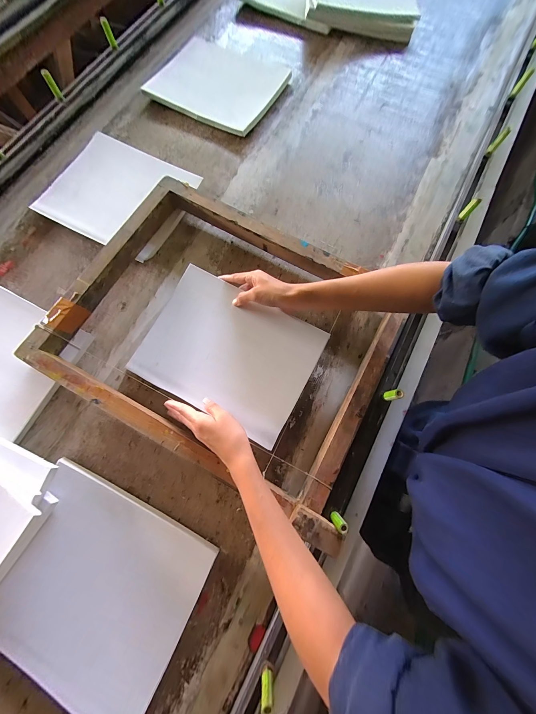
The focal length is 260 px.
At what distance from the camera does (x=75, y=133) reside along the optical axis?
57.5 centimetres

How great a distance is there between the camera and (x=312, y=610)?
0.24m

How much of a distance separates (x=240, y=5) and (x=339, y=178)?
0.61 meters

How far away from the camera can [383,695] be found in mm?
182

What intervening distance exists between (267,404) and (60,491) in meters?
0.33

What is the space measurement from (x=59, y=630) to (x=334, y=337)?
564 mm

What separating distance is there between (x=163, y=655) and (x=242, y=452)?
0.941ft

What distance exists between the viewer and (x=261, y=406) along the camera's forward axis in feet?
1.34

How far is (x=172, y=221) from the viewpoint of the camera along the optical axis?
1.644 ft

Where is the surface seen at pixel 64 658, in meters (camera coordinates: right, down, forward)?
(-0.259, 0.383, 0.328)

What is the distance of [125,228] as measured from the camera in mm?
452

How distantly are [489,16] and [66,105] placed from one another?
3.458 feet

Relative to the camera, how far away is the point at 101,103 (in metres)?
0.60

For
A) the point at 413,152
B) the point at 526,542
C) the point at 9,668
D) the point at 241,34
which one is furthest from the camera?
the point at 241,34

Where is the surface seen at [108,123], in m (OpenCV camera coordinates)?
(-0.364, -0.534, 0.590)

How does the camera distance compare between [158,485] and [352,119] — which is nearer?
[158,485]

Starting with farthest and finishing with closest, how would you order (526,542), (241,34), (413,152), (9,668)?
(241,34) → (413,152) → (9,668) → (526,542)

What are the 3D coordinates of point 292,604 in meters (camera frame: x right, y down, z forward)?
(0.024, 0.238, 0.248)

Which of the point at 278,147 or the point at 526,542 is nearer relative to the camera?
the point at 526,542

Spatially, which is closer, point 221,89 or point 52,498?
point 52,498

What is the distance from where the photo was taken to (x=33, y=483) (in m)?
0.35

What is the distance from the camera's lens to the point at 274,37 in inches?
25.88

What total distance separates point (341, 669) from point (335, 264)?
47.1 centimetres
